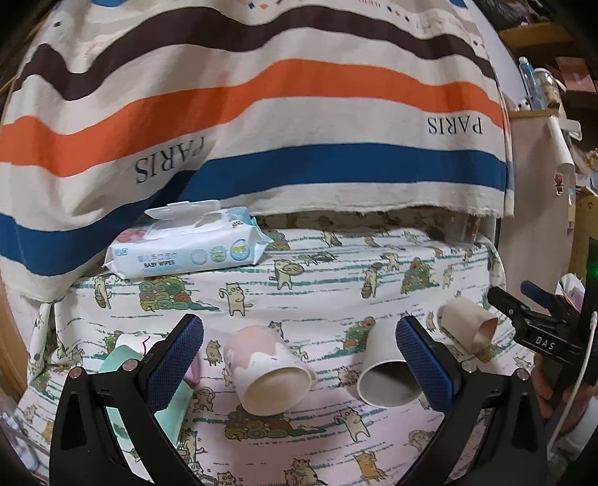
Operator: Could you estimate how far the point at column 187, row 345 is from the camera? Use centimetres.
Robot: 9.4 centimetres, roughly.
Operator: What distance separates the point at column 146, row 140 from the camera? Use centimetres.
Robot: Somewhere near 20.7 centimetres.
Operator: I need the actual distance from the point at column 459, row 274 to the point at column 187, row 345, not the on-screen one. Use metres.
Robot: Looks like 0.508 metres.
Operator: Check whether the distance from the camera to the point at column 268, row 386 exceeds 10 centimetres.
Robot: Yes
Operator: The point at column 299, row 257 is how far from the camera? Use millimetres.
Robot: Close to 329 millimetres.
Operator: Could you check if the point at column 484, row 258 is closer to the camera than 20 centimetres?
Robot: No
